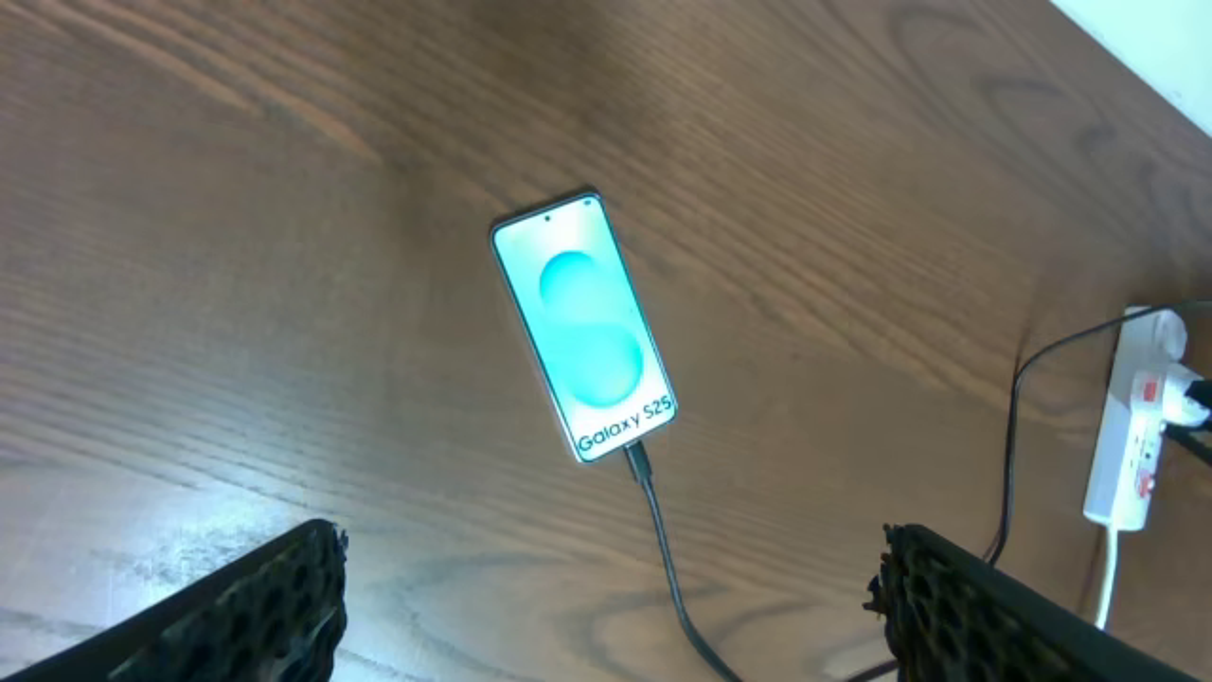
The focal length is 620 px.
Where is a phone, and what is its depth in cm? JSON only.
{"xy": [553, 245], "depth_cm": 34.8}
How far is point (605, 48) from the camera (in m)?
0.364
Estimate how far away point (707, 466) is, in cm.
40.1
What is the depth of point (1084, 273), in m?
0.552
